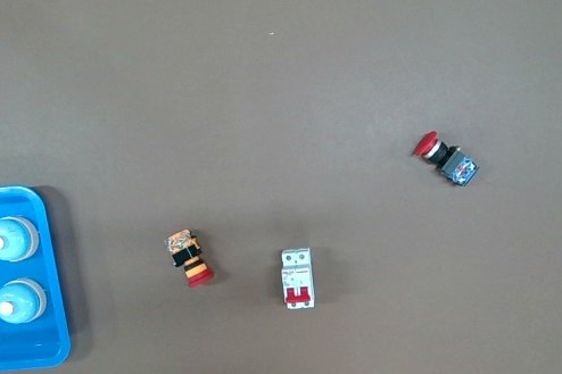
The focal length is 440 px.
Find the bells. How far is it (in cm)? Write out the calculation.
Location: (11, 239)
Endpoints: (11, 216), (11, 262)
Span in the image = 262 − 216 = 46 px
True span ≈ 6.3 cm
Depth = focal length × true span / span in the image = 440 × 6.3 / 46 = 60.3 cm
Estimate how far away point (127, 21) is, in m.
0.58
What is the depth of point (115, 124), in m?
0.60
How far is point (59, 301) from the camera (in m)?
0.61
